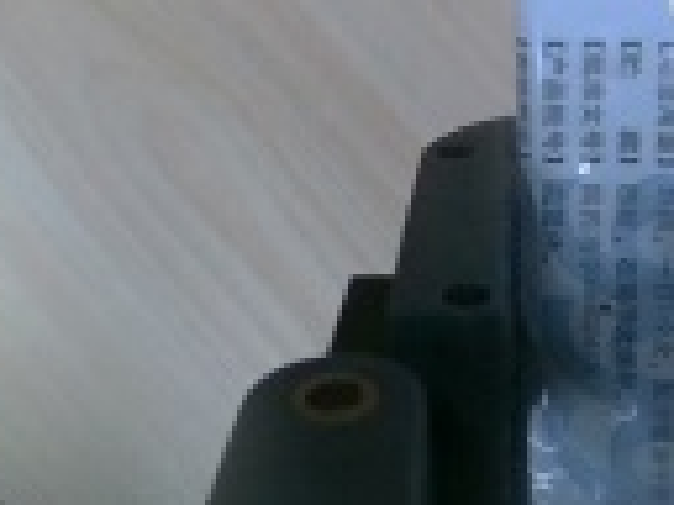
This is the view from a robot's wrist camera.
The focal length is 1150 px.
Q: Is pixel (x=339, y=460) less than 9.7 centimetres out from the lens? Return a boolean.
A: True
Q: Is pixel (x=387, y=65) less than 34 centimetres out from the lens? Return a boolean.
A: True
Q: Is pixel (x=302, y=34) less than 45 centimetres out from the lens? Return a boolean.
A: True
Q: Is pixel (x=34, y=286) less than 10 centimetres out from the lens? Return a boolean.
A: False
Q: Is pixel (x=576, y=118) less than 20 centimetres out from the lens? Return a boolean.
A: True
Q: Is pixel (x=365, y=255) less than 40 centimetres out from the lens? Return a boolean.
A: True
